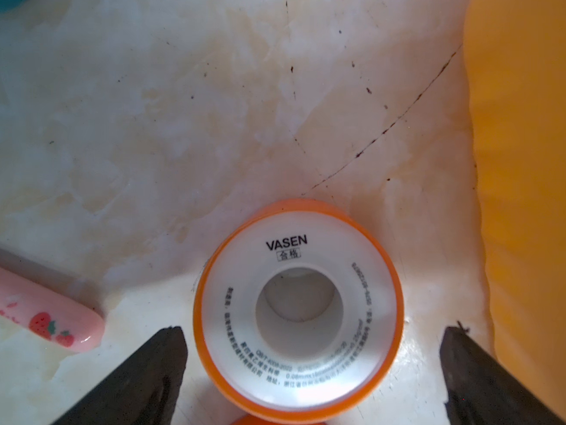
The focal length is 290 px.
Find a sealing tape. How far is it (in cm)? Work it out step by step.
Location: (295, 371)
Opposite edges: (217, 386), (379, 244)
Apparent size = √((379 - 217)² + (386 - 244)²) = 215 px
Physical size ≈ 6.7 cm
Distance = focal length · physical size / apparent size = 290 · 6.7 / 215 = 9.0 cm
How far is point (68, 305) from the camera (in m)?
0.109
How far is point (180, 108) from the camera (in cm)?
11.1
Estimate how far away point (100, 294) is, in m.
0.117
